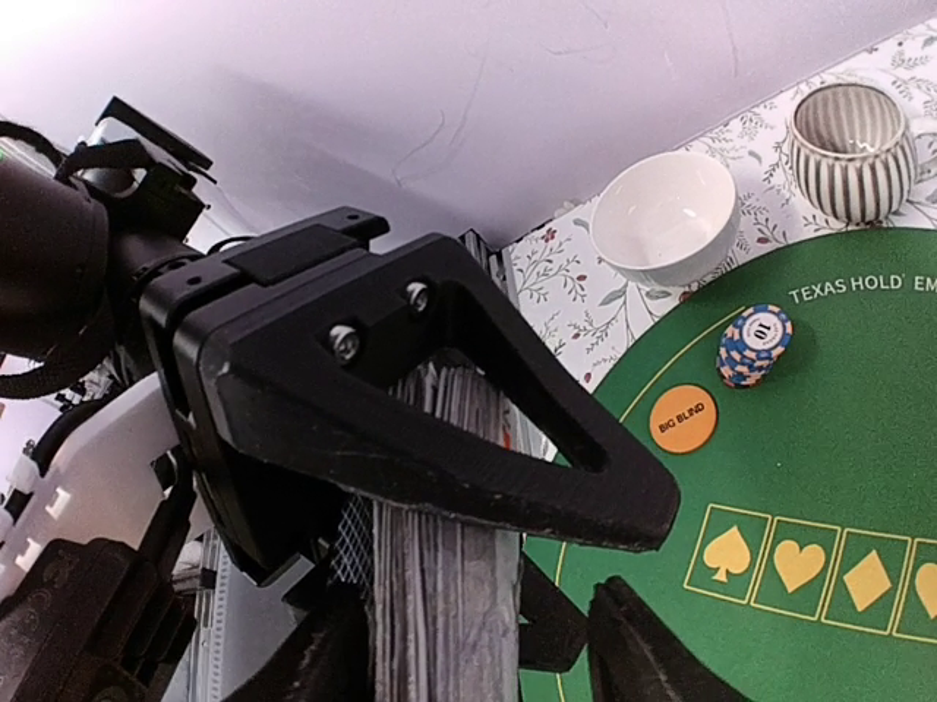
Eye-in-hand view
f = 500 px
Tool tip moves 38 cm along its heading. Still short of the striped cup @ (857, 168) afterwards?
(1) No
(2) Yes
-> 1
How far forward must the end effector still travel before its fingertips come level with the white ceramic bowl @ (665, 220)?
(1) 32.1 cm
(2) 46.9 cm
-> 1
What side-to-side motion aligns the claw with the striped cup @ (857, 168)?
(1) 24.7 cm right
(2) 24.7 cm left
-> 1
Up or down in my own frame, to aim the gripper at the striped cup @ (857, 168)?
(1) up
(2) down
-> 1
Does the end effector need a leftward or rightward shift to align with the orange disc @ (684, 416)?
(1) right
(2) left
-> 1
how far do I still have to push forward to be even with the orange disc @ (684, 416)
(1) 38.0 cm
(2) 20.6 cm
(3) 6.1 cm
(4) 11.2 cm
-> 2
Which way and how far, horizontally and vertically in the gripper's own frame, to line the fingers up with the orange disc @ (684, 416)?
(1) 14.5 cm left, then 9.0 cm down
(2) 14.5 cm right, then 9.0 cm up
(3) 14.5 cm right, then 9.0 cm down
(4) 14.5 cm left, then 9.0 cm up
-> 3
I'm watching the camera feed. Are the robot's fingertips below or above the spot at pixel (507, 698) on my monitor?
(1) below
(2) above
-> 2
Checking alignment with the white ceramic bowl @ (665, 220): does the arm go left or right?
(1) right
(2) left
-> 1
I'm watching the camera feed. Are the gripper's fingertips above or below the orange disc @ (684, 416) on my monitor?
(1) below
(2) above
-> 1
